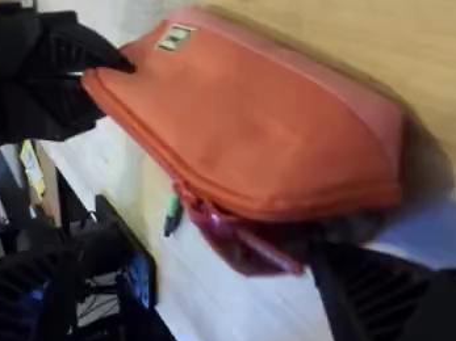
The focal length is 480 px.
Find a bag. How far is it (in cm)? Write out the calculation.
Position in the image: (271, 137)
Edge pixels: (176, 190), (328, 67)
Size in pixels = sqrt((328 - 176)^2 + (190 - 67)^2) = 196 px
Physical size ≈ 9.4 cm
Depth = focal length * physical size / size in pixels = 480 * 9.4 / 196 = 23.0 cm
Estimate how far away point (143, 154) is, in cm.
52.2
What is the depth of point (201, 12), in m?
0.32
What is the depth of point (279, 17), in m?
0.28
